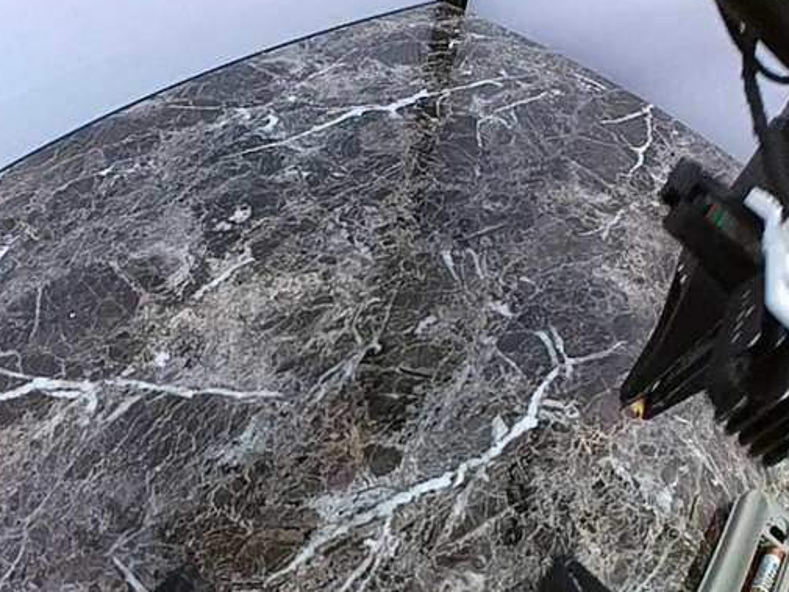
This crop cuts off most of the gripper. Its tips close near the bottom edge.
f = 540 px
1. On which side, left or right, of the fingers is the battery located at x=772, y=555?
From what I can see, right.
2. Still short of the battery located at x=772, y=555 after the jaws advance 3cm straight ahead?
Yes
